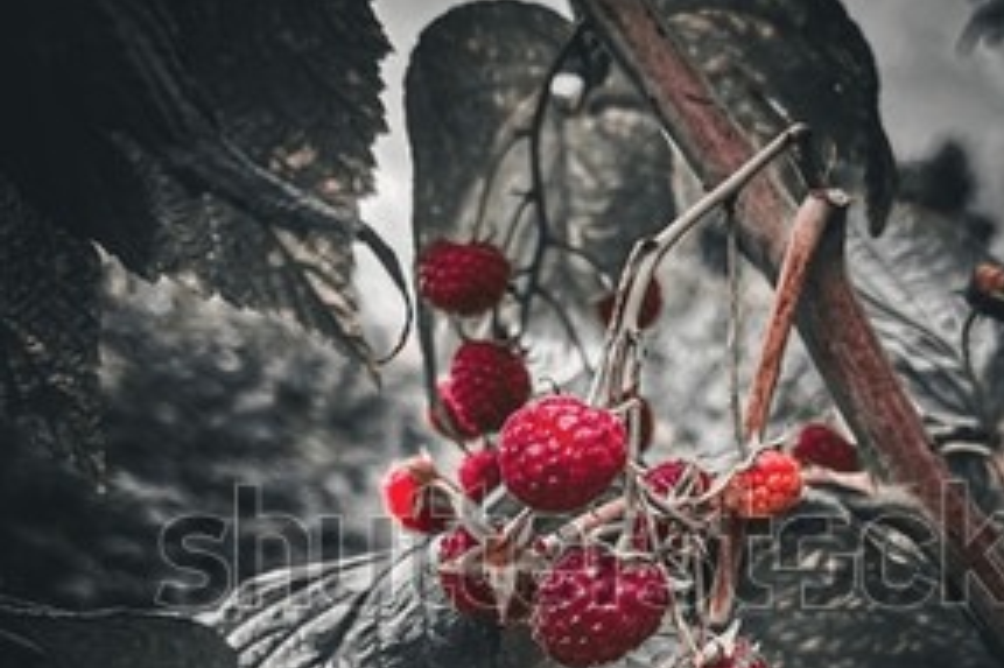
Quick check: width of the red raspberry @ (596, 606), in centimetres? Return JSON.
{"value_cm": 1.9}
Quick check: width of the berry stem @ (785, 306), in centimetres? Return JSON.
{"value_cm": 0.3}
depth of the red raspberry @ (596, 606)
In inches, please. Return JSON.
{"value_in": 12.2}
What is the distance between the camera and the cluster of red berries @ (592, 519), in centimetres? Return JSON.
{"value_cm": 32.0}
